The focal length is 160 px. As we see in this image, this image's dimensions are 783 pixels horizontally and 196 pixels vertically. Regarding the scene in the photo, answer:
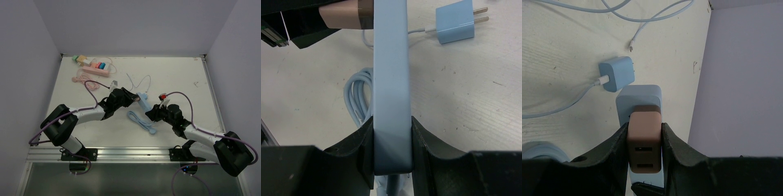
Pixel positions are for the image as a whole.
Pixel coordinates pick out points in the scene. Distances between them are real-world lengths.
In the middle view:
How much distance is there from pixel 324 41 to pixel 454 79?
27.8 centimetres

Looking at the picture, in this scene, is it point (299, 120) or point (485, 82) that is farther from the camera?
point (299, 120)

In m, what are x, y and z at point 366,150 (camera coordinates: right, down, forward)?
(-0.016, 0.028, 0.090)

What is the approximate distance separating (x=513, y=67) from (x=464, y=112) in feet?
0.229

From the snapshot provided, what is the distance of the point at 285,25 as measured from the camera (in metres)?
0.150

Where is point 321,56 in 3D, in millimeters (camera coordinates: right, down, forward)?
(-151, -90, 327)

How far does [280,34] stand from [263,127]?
0.329m

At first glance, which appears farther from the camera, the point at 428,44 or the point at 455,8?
the point at 428,44

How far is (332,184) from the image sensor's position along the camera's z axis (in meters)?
0.052

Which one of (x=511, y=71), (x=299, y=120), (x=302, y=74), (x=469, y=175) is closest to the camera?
(x=469, y=175)

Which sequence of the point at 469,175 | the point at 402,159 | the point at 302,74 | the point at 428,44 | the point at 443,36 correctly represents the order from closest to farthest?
the point at 469,175 < the point at 402,159 < the point at 443,36 < the point at 428,44 < the point at 302,74

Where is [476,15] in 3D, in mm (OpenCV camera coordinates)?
(103, -106, 200)

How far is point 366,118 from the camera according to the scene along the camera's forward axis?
23.1 centimetres

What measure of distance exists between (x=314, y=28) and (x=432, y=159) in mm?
157

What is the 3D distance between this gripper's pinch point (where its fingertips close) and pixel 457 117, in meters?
0.082

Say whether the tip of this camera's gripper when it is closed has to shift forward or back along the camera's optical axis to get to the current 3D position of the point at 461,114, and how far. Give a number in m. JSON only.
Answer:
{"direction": "forward", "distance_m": 0.034}

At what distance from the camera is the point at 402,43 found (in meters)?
0.121

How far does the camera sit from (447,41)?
20.1 centimetres

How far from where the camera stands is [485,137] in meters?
0.169

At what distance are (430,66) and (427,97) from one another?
41 millimetres

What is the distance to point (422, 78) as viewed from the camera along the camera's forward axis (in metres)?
0.215

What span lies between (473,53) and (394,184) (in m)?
0.170

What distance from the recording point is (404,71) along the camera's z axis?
0.117m

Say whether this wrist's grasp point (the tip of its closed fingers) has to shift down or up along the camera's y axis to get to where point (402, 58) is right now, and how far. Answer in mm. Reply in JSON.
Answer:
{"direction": "up", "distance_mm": 49}

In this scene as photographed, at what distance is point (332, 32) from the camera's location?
0.525 feet

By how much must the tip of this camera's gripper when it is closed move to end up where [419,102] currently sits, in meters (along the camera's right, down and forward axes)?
(0.033, -0.015, 0.060)

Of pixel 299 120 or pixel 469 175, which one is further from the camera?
pixel 299 120
